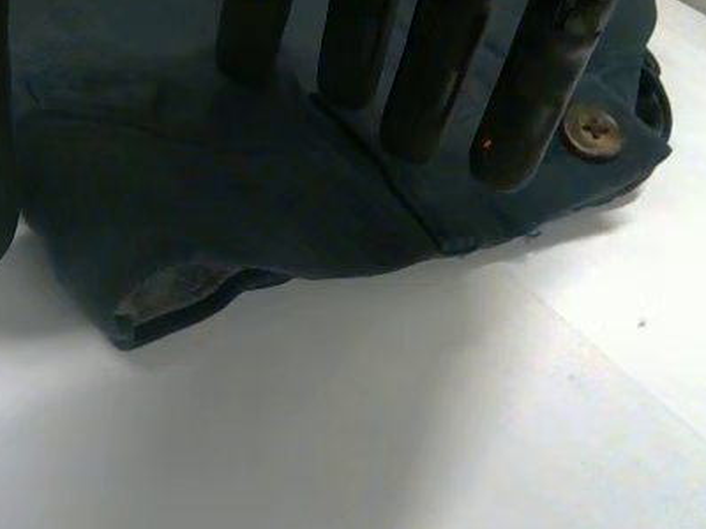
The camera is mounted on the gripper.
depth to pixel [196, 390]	0.116 m
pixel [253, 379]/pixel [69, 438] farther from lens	pixel [253, 379]
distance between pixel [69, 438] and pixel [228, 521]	0.027 m
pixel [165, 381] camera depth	0.115 m
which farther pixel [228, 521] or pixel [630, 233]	pixel [630, 233]
